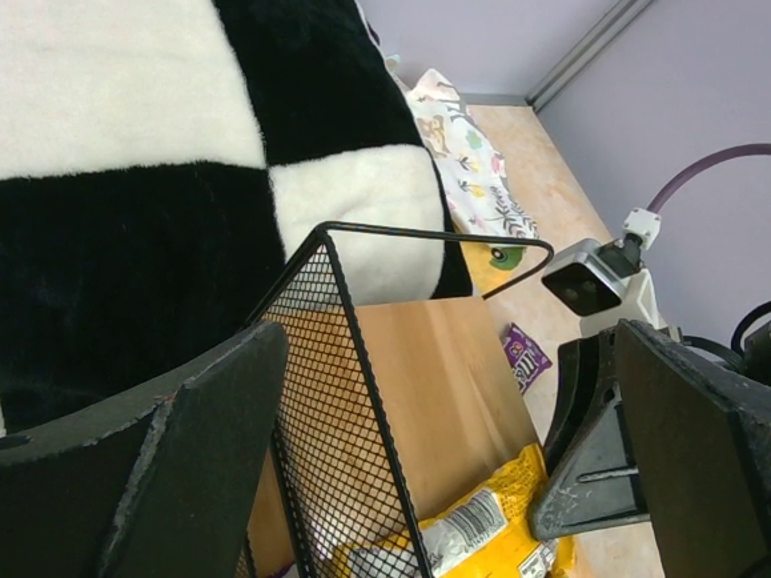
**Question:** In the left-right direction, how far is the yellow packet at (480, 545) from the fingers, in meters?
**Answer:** 0.013 meters right

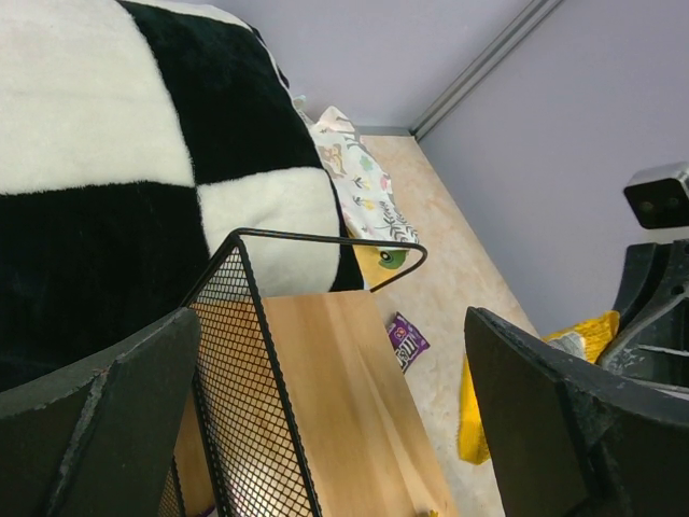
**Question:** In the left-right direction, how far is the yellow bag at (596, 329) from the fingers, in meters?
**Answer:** 0.159 meters right

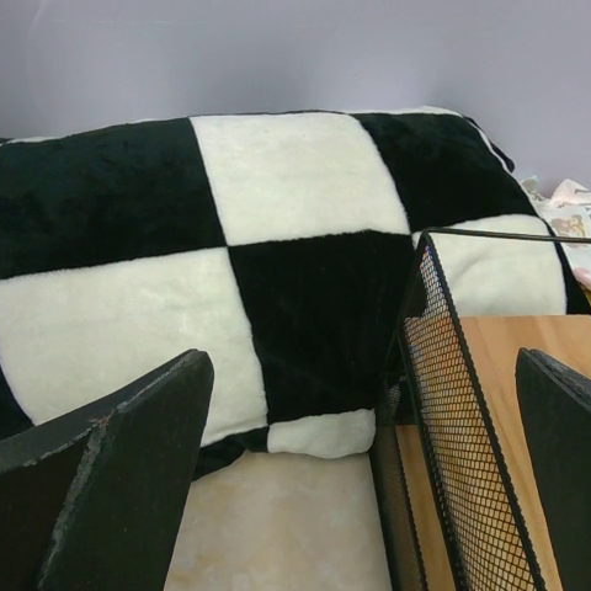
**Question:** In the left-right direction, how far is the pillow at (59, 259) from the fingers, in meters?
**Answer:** 0.197 meters left

